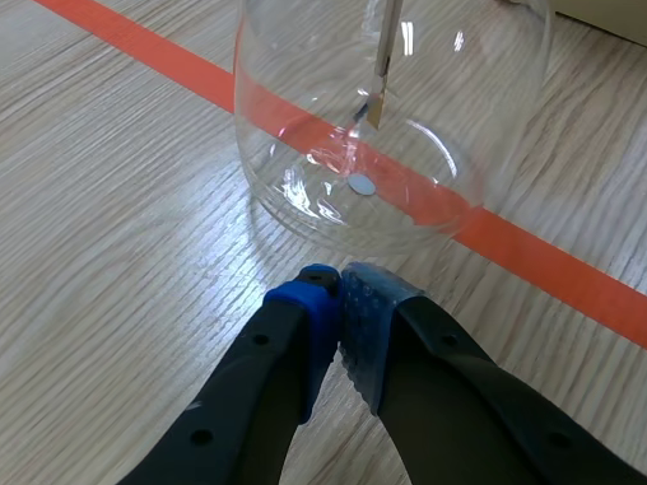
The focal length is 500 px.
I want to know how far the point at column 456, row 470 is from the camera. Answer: The point at column 456, row 470 sits about 98 mm away.
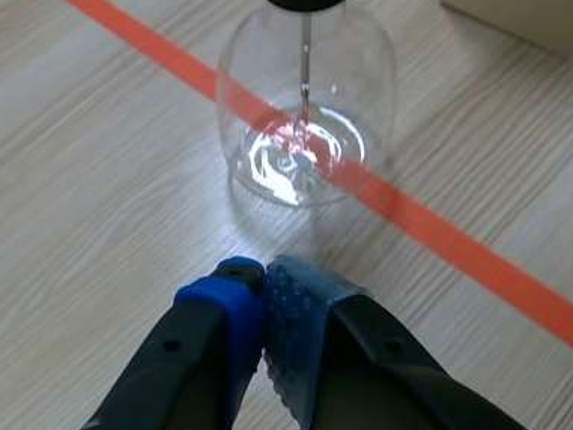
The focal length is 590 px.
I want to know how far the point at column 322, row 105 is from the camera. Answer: The point at column 322, row 105 sits about 287 mm away.
